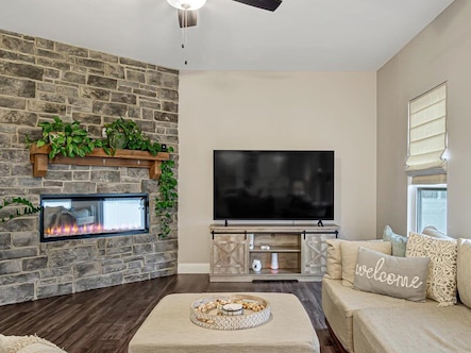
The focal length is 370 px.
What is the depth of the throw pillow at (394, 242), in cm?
291.0
